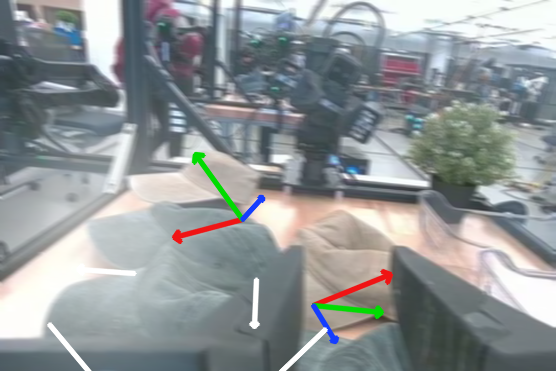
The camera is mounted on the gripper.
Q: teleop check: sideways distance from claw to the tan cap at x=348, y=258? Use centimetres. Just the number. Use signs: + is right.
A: 3.5
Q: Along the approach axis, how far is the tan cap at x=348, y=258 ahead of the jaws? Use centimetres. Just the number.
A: 26.6
